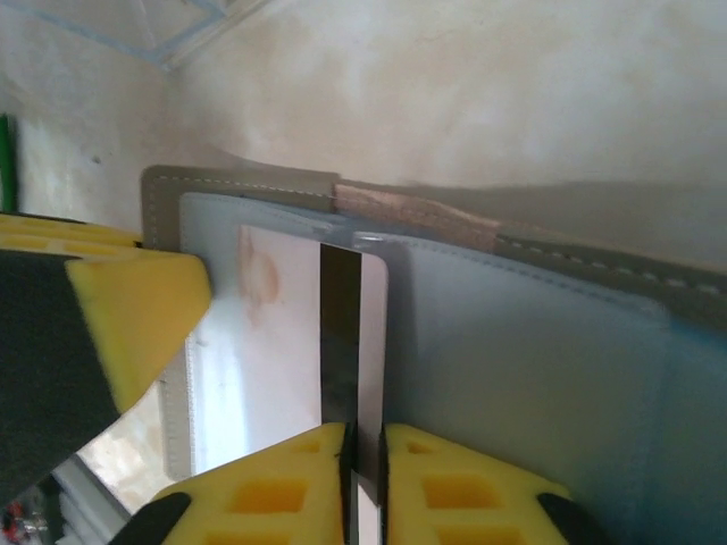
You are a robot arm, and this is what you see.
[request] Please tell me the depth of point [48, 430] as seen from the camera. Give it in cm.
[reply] 8.8 centimetres.
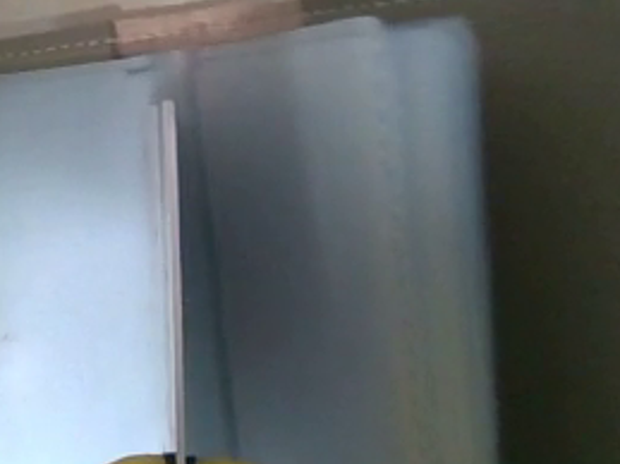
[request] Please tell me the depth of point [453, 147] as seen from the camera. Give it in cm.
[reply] 11.7 centimetres.
